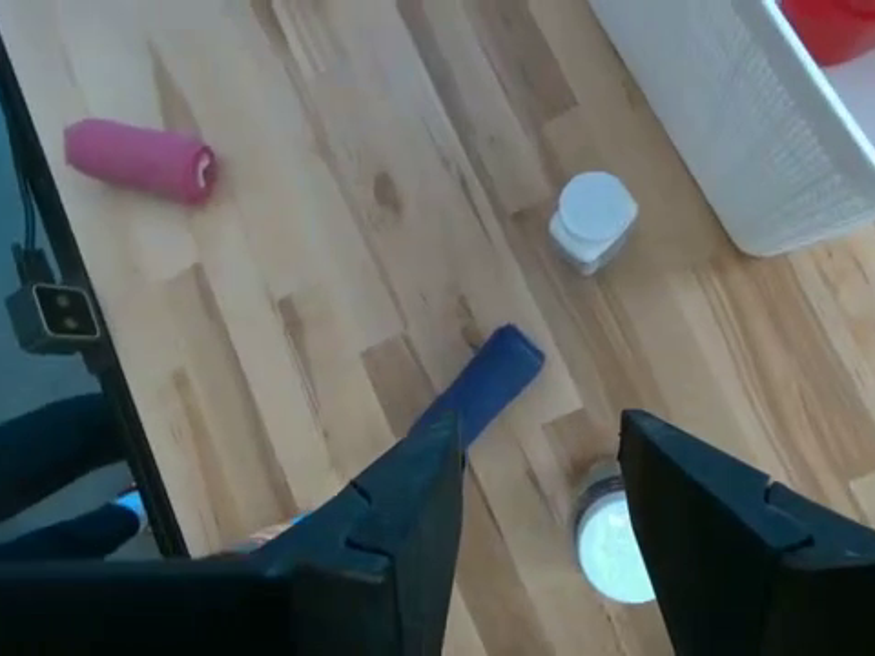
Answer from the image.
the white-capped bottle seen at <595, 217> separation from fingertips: 24.4 centimetres
